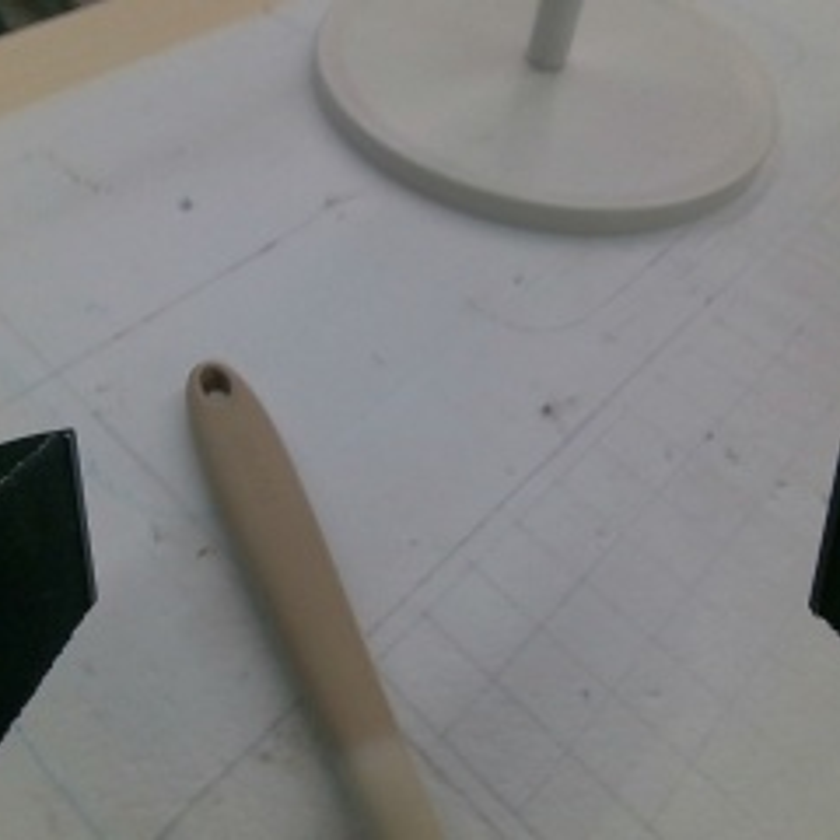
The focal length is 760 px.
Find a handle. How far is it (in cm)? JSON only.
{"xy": [243, 453], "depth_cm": 21.5}
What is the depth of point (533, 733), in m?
0.19
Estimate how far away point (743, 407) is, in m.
0.25
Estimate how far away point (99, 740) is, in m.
0.18
